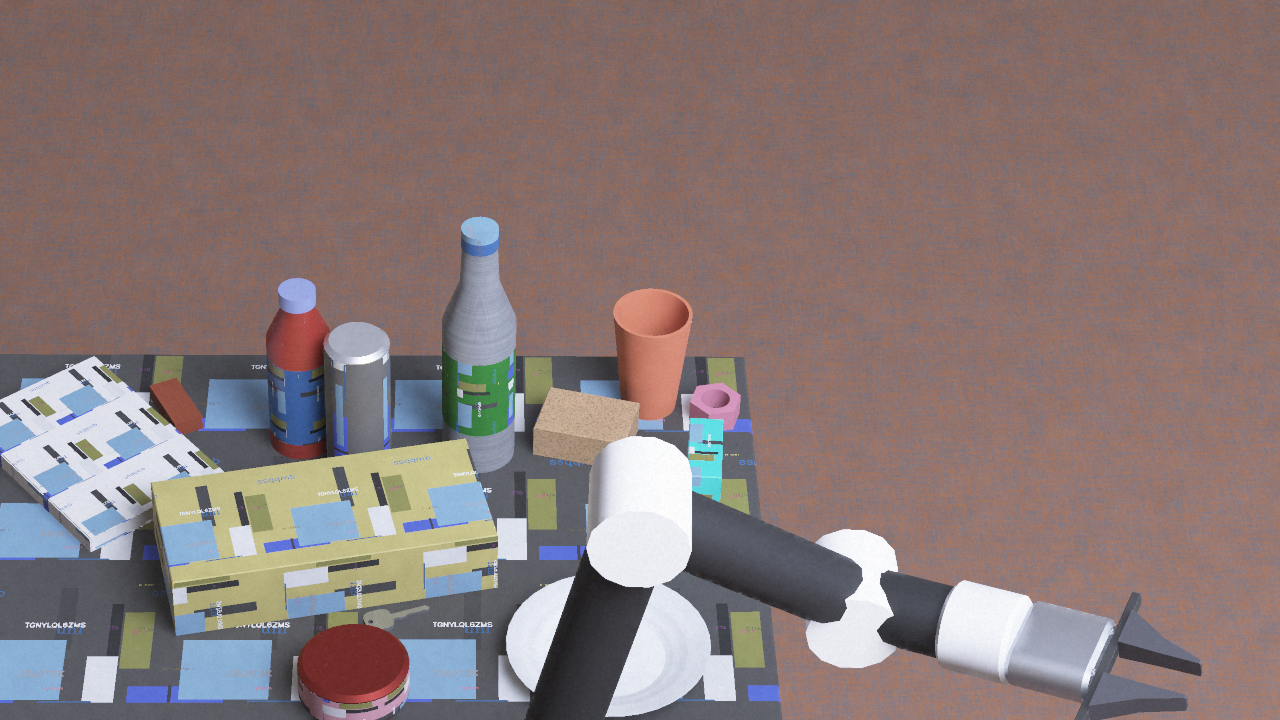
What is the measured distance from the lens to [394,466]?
2.547m

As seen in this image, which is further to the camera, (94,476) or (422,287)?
(422,287)

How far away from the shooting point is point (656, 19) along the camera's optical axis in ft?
14.085

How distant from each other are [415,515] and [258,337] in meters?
1.271

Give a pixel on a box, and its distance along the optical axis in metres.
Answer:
(581, 425), 2.637 metres

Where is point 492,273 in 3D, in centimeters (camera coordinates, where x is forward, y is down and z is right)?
(252.3, -6.9, -11.7)

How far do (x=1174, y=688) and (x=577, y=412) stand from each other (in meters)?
0.975

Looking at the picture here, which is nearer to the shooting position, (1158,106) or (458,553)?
(458,553)

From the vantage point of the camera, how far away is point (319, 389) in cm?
259.7

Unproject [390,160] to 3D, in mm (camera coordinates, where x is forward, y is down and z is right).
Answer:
(4020, -252, -315)

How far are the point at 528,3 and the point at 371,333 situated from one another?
181.7 cm

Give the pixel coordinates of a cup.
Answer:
[651,348]

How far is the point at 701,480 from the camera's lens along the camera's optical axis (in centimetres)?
250.9

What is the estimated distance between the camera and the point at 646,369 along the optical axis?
8.691 feet

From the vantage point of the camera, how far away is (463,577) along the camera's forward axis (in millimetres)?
2509

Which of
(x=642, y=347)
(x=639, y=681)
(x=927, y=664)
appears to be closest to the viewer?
(x=639, y=681)

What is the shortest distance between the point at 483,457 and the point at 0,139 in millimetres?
1598

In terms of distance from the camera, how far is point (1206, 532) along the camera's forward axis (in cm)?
353.5

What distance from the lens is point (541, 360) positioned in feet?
9.016
